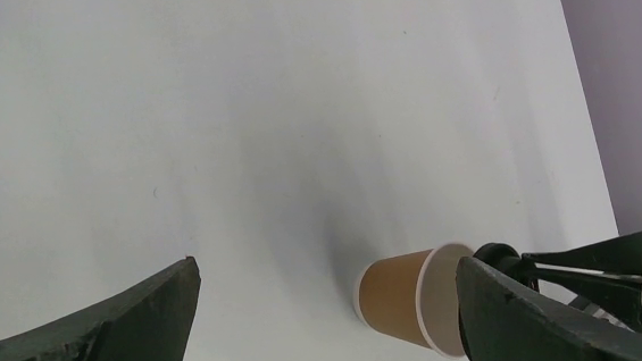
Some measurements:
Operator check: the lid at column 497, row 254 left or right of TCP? Right.
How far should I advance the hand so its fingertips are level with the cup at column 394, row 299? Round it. 0.08m.
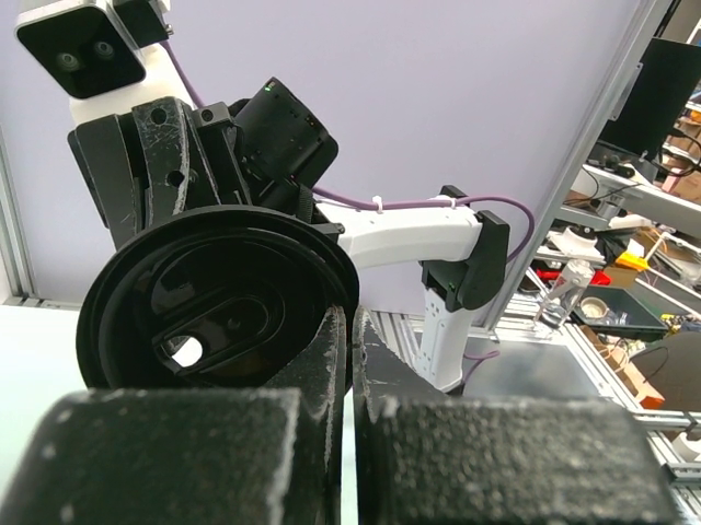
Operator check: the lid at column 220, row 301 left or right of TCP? Left.
